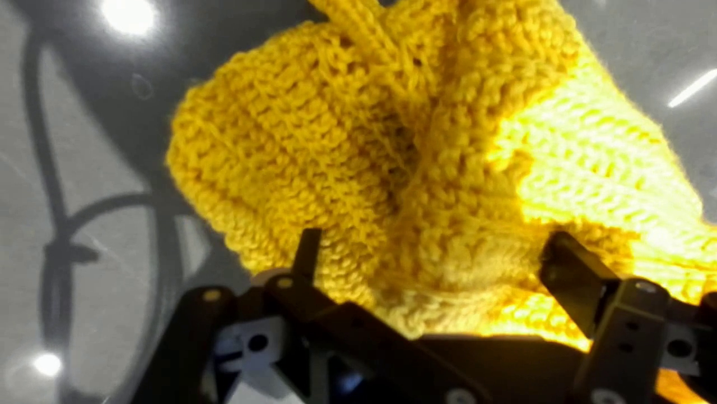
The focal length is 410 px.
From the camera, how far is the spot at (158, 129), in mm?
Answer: ~169 millimetres
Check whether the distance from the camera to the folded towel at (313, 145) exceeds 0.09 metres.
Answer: Yes
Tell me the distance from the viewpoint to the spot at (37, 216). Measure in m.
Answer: ~0.172 metres
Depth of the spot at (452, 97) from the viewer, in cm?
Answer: ~13.5 centimetres
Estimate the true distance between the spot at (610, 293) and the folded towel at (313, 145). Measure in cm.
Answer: ~10.8 centimetres
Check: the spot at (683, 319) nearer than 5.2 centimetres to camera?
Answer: No
